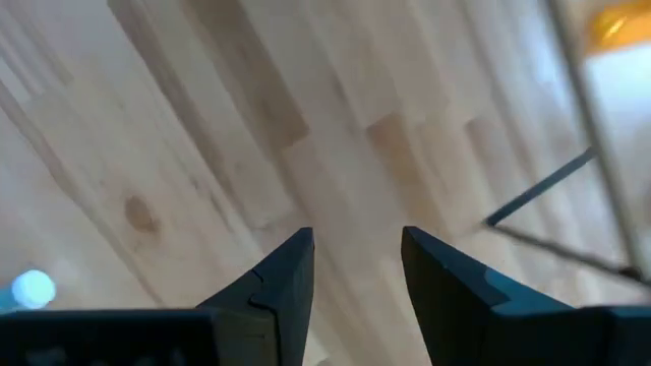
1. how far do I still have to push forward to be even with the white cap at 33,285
Approximately 0.099m.
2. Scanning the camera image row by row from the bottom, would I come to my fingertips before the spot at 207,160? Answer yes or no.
Yes.
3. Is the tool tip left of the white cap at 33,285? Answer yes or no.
No.
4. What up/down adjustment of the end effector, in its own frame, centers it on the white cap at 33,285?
0.097m down.
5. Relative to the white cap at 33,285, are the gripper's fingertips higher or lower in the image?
Higher.
